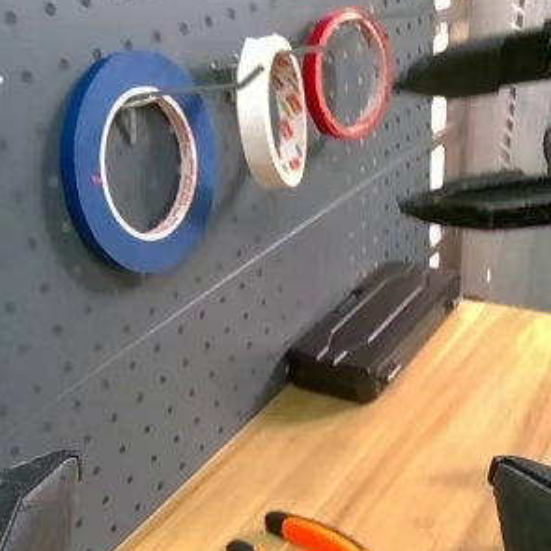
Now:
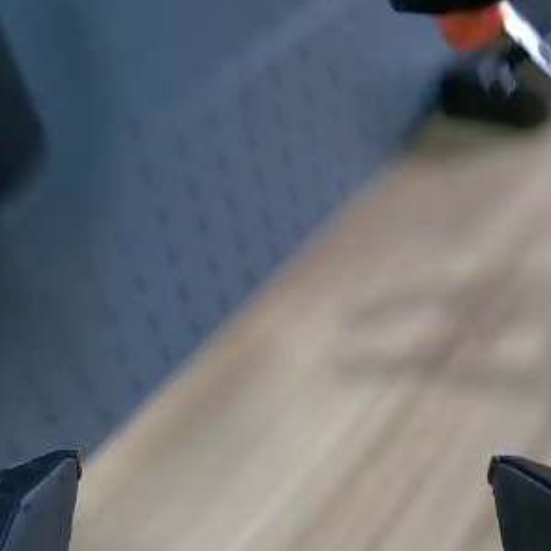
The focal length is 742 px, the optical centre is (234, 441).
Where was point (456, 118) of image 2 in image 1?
[303, 390]
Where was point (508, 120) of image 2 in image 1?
[343, 395]
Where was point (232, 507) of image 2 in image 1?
out of view
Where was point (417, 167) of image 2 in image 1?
[269, 429]
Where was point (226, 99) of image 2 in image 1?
[92, 389]
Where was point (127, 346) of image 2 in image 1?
out of view
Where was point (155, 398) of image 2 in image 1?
out of view
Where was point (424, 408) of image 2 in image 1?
out of view
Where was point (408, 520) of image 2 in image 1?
out of view
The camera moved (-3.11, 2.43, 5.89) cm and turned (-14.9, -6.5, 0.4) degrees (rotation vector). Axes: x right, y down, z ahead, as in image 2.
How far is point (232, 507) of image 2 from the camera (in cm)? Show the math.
Same point in image 1: out of view, so can't triangulate
Depth ≈ 34.3 cm
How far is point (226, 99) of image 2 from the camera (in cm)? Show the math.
Same point in image 1: (92, 389)
Lens distortion: small
With the camera's turn undone = (92, 389) rotated by (14.9, 6.5, -0.4) degrees = (172, 190)
Parallax in y = 190 − 99 = 91 px
Pixels from centre = 190 − 441 = -251 px
Depth = (focal length × move down − pixels from centre × move ahead) / parallax = (742 × 2.43 − (-251) × 5.89) / 91 = (1803.06 − (-1478.39)) / 91 = 3281.45 / 91 = 36.1 cm
